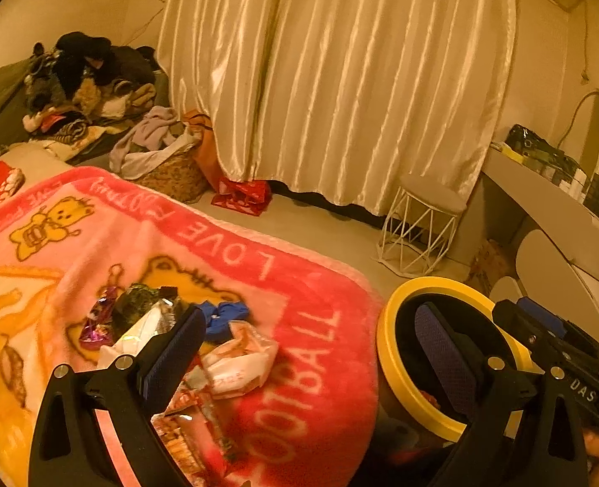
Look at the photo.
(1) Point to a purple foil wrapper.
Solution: (100, 320)
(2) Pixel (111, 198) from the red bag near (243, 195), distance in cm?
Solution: 107.8
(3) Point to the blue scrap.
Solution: (224, 318)
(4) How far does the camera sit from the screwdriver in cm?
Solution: Can't see any screwdriver.
